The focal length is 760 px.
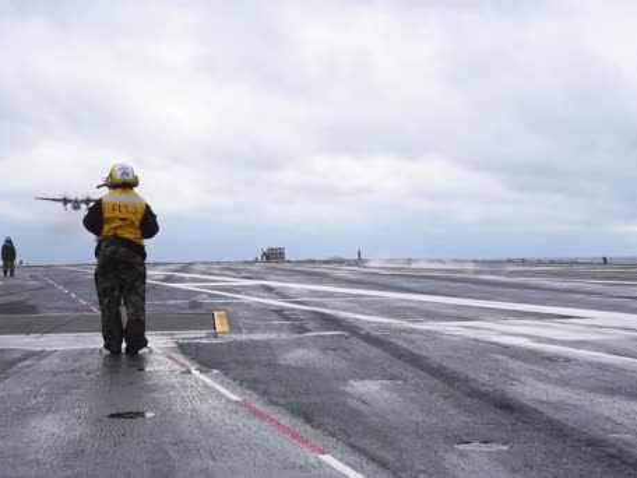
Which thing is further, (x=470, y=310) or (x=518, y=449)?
(x=470, y=310)

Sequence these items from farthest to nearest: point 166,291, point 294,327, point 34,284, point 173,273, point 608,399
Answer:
1. point 173,273
2. point 34,284
3. point 166,291
4. point 294,327
5. point 608,399

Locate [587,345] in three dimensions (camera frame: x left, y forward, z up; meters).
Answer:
(-3.37, 9.53, -1.34)

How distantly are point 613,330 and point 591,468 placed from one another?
24.0 feet

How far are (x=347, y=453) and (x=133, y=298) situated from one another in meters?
5.47

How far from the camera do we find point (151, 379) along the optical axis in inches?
291

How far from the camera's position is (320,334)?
10.9 m

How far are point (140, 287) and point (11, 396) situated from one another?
10.2 ft

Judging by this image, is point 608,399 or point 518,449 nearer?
point 518,449

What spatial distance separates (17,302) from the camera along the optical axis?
18039 millimetres

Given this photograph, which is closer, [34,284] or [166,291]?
[166,291]

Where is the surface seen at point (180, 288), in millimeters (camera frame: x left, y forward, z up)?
(4201, 23258, -1515)

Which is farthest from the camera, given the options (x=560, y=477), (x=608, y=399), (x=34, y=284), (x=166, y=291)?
(x=34, y=284)

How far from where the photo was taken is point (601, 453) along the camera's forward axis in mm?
4686

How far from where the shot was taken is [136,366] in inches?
322

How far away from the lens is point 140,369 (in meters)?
8.01

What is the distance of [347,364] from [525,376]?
6.22 feet

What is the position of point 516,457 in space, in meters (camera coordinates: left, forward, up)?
(-1.20, 4.60, -1.32)

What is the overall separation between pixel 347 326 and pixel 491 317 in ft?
9.21

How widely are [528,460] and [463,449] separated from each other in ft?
1.39

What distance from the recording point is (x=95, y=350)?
9633mm

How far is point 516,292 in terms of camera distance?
20.2 meters

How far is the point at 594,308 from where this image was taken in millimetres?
15025
